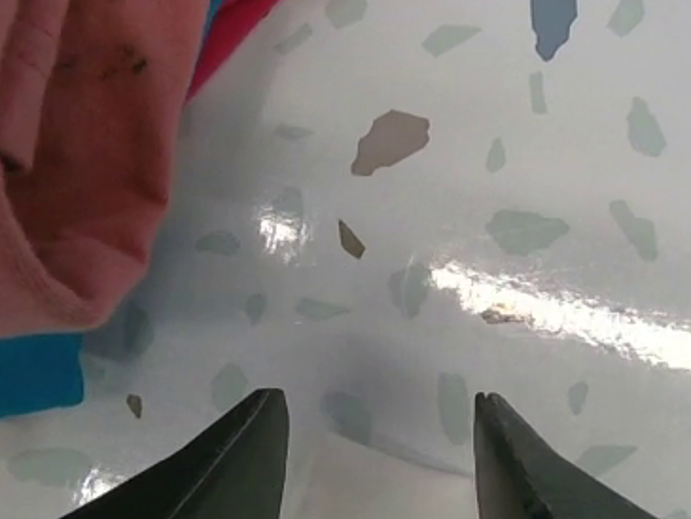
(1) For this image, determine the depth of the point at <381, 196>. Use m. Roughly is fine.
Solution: That's 0.19 metres.
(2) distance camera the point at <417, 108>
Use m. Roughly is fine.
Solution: I'd say 0.19 metres.
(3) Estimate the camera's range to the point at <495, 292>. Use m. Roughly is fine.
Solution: About 0.19 metres.
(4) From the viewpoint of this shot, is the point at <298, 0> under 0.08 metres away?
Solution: No
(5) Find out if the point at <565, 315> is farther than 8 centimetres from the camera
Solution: Yes
